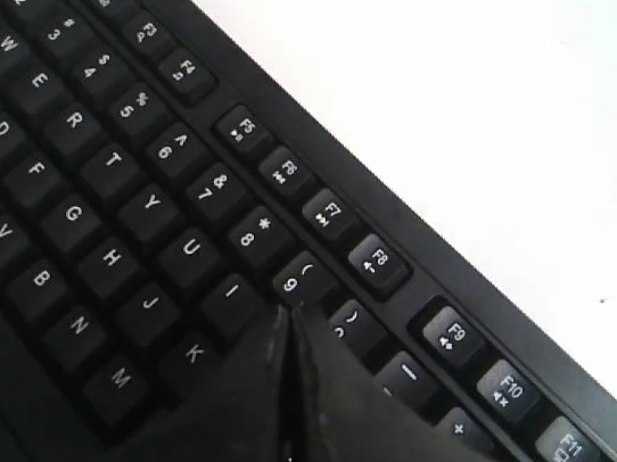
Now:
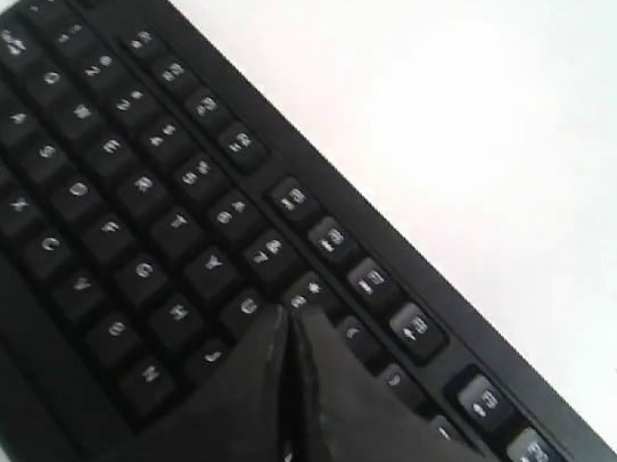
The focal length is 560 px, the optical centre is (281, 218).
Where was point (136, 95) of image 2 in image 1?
[68, 23]
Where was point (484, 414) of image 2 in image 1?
[451, 347]
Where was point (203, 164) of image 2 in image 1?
[142, 95]
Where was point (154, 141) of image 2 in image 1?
[88, 73]
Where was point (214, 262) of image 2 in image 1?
[156, 199]
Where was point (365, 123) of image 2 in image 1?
[324, 52]
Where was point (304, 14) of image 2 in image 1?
out of view
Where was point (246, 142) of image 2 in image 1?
[189, 70]
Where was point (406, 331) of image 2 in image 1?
[366, 265]
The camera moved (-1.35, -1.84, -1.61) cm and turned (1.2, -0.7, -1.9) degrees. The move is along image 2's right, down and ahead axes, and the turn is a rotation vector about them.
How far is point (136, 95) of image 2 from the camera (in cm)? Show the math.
Match in image 1: (68, 23)
Lens distortion: small
Corrected for the turn = (68, 23) rotated by (-1.2, 0.7, 1.9) degrees = (84, 30)
Parallax in y = 30 − 95 = -65 px
Pixels from centre = 30 − 218 = -188 px
Depth = (focal length × move down − pixels from centre × move ahead) / parallax = (560 × (-1.84) − (-188) × (-1.61)) / (-65) = (-1030.4 − 302.68) / (-65) = -1333.08 / (-65) = 20.5 cm
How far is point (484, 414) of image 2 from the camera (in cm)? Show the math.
Match in image 1: (451, 347)
Lens distortion: small
Corrected for the turn = (451, 347) rotated by (-1.2, 0.7, 1.9) degrees = (455, 366)
Parallax in y = 366 − 414 = -48 px
Pixels from centre = 366 − 218 = 148 px
Depth = (focal length × move down − pixels from centre × move ahead) / parallax = (560 × (-1.84) − 148 × (-1.61)) / (-48) = (-1030.4 − (-238.28)) / (-48) = -792.12 / (-48) = 16.5 cm
